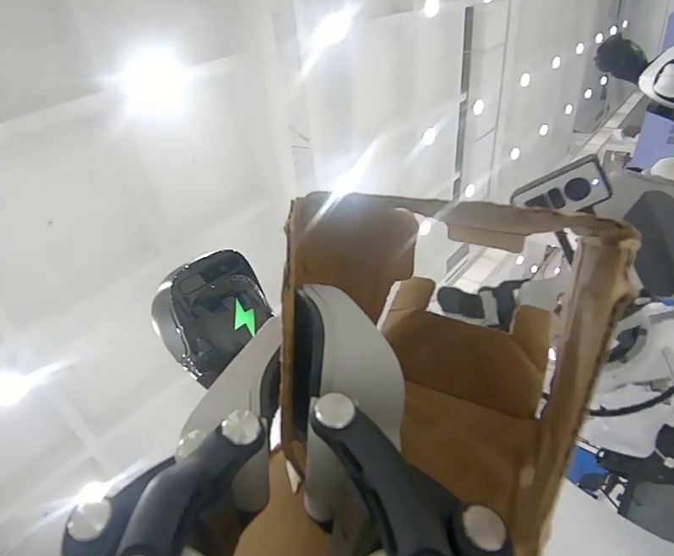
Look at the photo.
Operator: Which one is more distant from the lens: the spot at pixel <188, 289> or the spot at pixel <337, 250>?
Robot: The spot at pixel <188, 289>.
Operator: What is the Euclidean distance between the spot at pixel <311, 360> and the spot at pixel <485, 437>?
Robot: 8.3 centimeters.
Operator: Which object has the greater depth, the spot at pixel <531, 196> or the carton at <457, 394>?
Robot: The spot at pixel <531, 196>.
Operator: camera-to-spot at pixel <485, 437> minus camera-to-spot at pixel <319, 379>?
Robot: 5.1 centimeters.
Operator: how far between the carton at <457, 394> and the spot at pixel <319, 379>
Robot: 8.4 centimeters.
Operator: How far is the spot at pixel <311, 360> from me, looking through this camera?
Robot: 11.1 centimeters.
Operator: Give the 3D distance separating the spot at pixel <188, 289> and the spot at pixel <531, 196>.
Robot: 42.0 centimeters.
